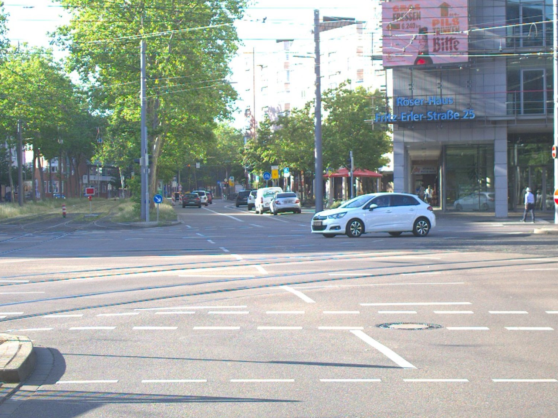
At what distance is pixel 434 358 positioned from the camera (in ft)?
38.6

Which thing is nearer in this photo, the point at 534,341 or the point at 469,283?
the point at 534,341

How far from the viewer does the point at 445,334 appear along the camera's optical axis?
13826 mm

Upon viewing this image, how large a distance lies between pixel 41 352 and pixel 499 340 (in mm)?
4764

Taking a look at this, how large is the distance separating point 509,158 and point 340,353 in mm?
51960

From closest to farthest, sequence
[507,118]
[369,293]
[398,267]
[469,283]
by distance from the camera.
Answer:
[369,293]
[469,283]
[398,267]
[507,118]

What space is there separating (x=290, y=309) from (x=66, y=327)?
10.7 feet

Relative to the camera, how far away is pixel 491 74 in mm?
63081

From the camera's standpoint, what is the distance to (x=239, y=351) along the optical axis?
12267 millimetres

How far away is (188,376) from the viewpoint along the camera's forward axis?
417 inches

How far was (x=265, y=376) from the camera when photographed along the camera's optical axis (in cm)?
1059

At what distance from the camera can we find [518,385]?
10.2 m

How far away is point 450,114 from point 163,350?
51.3 metres

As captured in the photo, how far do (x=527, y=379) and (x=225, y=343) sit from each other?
3483 mm

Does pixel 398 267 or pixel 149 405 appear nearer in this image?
pixel 149 405

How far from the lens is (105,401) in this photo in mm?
9328

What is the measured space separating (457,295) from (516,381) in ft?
26.9

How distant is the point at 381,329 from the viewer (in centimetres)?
1429

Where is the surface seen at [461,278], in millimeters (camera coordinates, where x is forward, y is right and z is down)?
(21604, 3099, 1186)

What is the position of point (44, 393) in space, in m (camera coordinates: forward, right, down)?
(9.77, -1.81, 1.41)

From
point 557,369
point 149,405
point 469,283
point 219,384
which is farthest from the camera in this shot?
point 469,283

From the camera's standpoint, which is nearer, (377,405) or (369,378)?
(377,405)

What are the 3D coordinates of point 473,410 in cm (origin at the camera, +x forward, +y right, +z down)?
(893, 136, 141)
